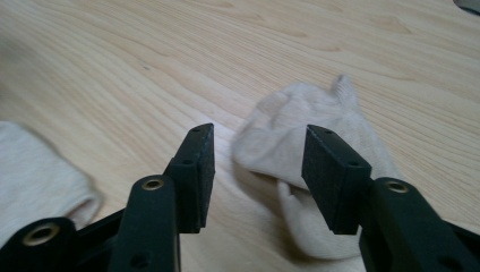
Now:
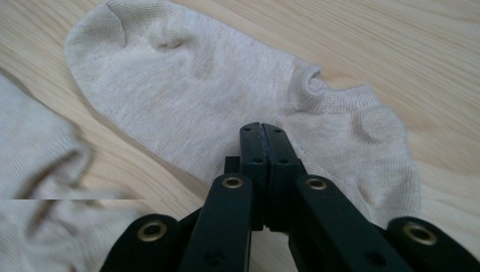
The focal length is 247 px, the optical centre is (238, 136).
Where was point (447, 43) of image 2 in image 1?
[387, 100]
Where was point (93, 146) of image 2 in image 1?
[103, 194]
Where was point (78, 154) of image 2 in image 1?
[91, 201]
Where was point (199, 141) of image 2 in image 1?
hidden
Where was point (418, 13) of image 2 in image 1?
[365, 75]
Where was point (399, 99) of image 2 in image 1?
hidden
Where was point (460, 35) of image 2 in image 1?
[398, 93]
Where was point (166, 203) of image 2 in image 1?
hidden
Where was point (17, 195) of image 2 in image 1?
hidden
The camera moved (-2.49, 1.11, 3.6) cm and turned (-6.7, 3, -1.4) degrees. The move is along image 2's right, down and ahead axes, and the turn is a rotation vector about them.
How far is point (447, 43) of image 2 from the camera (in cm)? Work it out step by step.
Same point in image 1: (387, 100)
Lens distortion: small
With the camera's turn undone = (387, 100) rotated by (6.7, -3, 1.4) degrees = (374, 75)
Shift in x = 374 - 447 = -73 px
Pixels from centre = 374 - 238 = 136 px
Depth = (focal length · move right - pixels from centre · move ahead) / shift = (247 · (-2.49) - 136 · 3.6) / (-73) = (-615.03 - 489.6) / (-73) = -1104.63 / (-73) = 15.1 cm
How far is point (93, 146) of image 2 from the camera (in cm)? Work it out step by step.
Same point in image 1: (103, 194)
Lens distortion: small
With the camera's turn undone = (103, 194) rotated by (6.7, -3, 1.4) degrees = (88, 162)
Shift in y = 162 - 146 = 16 px
Pixels from centre = 162 - 136 = 26 px
Depth = (focal length · move down - pixels from centre · move ahead) / shift = (247 · 1.11 - 26 · 3.6) / 16 = (274.17 - 93.6) / 16 = 180.57 / 16 = 11.3 cm
